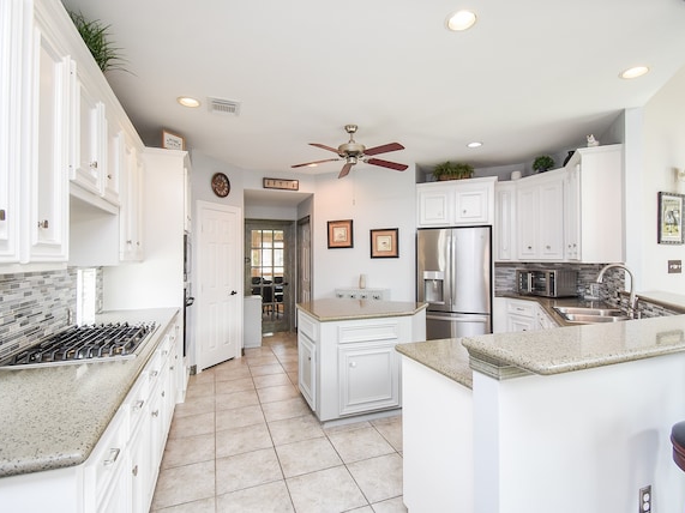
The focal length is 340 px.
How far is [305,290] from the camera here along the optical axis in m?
5.66

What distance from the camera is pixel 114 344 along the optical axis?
1.68 m

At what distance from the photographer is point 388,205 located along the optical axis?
4.69 m

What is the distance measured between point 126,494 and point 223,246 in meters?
3.34

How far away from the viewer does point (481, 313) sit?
415 cm

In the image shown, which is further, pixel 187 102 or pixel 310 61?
pixel 187 102

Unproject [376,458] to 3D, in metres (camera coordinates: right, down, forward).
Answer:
(0.23, 1.35, 2.26)

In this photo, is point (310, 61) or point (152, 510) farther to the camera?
point (310, 61)

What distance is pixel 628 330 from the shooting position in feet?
3.96

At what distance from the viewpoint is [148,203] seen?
3044 mm

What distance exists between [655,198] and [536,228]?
117cm

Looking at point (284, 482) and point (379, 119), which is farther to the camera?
point (379, 119)

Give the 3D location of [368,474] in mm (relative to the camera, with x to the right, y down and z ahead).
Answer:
(166, 1348, 2101)

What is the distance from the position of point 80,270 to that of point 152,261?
2.20 feet

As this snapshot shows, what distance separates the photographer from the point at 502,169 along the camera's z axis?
475 centimetres

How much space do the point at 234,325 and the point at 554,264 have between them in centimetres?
417

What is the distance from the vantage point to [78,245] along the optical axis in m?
2.17

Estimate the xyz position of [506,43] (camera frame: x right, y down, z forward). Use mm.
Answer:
(981, -1269, 2003)

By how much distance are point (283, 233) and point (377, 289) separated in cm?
241

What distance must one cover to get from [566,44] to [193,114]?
2839 millimetres

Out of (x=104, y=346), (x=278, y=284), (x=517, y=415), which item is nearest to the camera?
(x=517, y=415)

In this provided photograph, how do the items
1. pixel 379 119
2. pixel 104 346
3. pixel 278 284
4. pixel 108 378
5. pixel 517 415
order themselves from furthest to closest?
pixel 278 284
pixel 379 119
pixel 104 346
pixel 108 378
pixel 517 415

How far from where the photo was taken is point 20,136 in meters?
1.05
